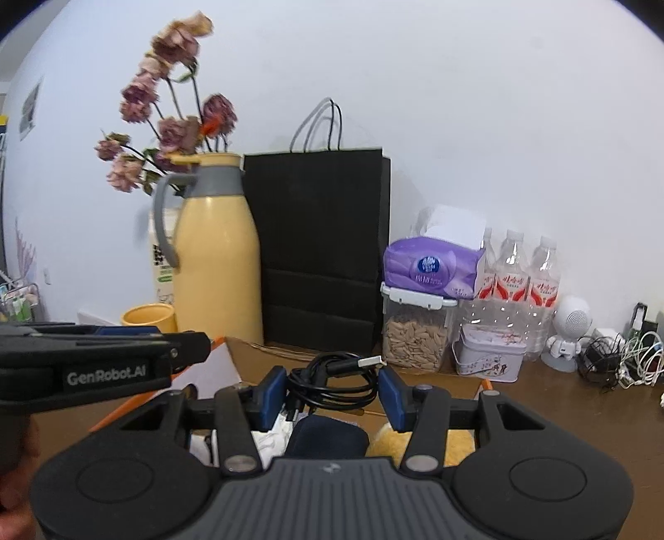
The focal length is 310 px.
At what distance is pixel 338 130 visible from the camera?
517 millimetres

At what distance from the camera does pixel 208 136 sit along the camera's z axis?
1.180 ft

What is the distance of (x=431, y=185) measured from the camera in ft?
1.64

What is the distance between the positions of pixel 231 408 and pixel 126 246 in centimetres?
93.9

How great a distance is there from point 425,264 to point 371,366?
11.72 inches

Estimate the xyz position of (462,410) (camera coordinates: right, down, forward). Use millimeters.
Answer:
(41, 35, 87)

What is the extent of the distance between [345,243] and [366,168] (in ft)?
0.39

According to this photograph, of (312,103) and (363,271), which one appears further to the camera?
(312,103)

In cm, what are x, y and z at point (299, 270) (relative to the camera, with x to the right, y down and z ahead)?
(-5.5, -4.8, 50.5)

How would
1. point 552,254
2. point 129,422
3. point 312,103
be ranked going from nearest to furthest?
point 129,422
point 552,254
point 312,103

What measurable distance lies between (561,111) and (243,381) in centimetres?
71.2

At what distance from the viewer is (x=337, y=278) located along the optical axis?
483mm

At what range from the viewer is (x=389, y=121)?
48.5 centimetres

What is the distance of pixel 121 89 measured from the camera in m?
0.64

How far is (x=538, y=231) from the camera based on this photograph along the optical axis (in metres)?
0.46

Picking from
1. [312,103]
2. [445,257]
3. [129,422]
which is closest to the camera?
[129,422]

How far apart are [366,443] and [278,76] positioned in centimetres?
66.3

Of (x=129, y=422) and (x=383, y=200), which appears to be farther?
(x=383, y=200)

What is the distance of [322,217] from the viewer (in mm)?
468

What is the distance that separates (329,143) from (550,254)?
451 millimetres

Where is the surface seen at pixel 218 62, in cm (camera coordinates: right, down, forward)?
(-27.1, -56.2, 53.2)

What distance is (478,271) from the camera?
1.266 feet

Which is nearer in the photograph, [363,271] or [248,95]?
[363,271]
